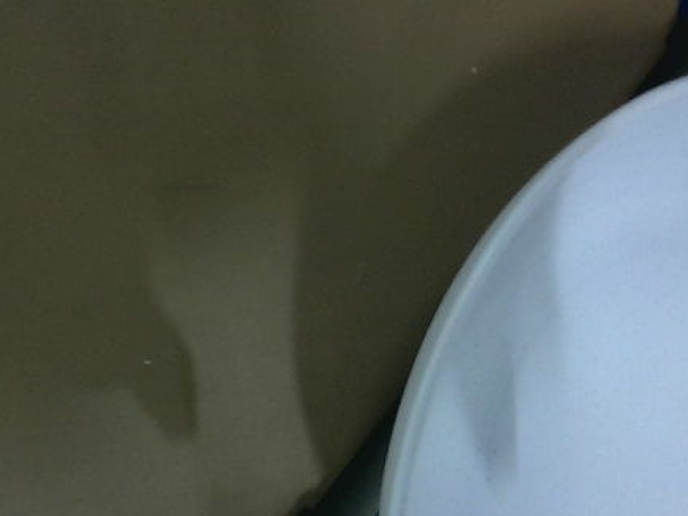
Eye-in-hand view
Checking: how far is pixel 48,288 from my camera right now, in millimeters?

156 mm

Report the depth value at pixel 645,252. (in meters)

0.184 m

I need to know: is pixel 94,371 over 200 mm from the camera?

no

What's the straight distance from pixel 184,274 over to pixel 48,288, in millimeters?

29 mm

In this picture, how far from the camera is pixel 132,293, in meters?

0.163 m

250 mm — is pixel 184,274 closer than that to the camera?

yes

